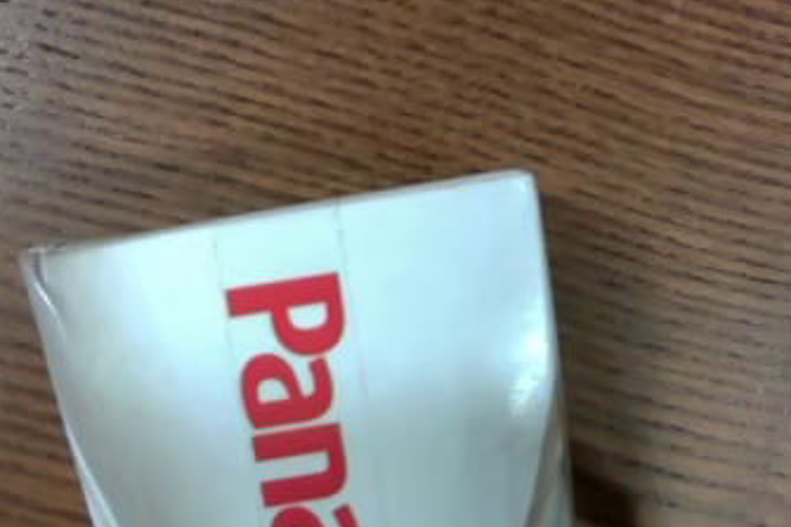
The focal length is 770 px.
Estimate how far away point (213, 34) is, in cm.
9.2
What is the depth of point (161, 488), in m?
0.069
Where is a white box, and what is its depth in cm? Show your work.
Location: (305, 353)
Endpoints: (93, 520), (563, 452)
Size in the image = √((563 - 93)² + (520 - 452)²) = 475 px
Real size ≈ 4.3 cm
Distance = focal length · real size / size in the image = 770 · 4.3 / 475 = 7.0 cm
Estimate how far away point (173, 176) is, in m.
0.095
